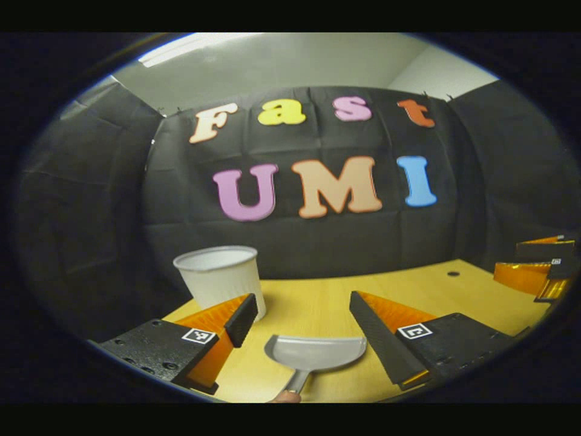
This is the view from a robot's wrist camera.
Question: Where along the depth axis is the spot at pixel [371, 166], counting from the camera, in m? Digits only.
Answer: 0.607

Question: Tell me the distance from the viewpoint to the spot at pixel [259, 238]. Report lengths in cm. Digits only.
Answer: 68.8

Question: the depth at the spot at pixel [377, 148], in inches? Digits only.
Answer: 23.6

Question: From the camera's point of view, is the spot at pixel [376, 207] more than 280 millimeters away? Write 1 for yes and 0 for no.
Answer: 1

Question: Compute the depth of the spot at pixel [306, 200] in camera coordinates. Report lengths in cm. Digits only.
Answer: 65.1

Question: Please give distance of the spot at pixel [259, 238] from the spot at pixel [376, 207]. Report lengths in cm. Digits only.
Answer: 43.6

